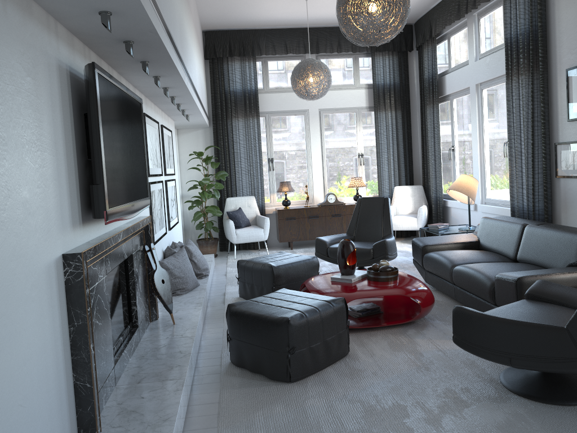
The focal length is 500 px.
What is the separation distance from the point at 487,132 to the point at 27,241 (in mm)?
5542

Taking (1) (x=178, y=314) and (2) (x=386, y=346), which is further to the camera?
(1) (x=178, y=314)

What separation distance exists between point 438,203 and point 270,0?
3.62 meters

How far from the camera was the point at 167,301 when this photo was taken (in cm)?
351

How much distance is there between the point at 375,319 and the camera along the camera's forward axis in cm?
379

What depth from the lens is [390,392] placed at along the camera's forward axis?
2.62 metres

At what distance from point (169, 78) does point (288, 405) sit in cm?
231

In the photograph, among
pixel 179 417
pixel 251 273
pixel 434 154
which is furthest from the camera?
pixel 434 154

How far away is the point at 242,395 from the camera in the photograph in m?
2.68

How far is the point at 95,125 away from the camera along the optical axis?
2236 mm

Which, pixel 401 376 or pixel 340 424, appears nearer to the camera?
pixel 340 424

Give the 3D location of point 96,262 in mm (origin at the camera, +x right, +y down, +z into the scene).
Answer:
(-902, 310, 2349)

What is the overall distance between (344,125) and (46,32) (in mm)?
6124

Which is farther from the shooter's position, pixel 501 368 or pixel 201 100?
pixel 201 100

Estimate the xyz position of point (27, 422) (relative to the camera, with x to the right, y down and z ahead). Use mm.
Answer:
(-827, 713, 1580)

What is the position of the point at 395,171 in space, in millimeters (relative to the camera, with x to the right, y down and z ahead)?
(1674, -395, 7785)

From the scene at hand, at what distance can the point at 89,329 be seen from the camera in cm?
203

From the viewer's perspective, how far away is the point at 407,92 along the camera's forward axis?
7.77m

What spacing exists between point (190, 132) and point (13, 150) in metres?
6.00

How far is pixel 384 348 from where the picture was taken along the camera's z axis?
3214 mm

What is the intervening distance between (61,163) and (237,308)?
1.46 m

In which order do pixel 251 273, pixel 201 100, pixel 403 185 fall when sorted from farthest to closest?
1. pixel 403 185
2. pixel 201 100
3. pixel 251 273

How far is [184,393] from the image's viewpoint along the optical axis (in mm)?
2485
